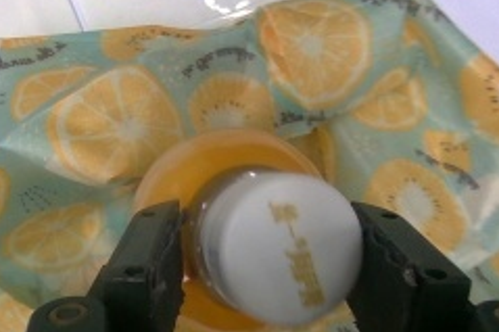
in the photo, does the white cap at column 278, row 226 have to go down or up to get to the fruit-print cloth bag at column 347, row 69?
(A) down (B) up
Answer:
B
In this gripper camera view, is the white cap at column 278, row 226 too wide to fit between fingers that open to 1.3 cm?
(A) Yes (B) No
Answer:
A
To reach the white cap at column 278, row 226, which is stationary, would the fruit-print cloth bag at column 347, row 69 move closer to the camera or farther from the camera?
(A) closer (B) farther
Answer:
A
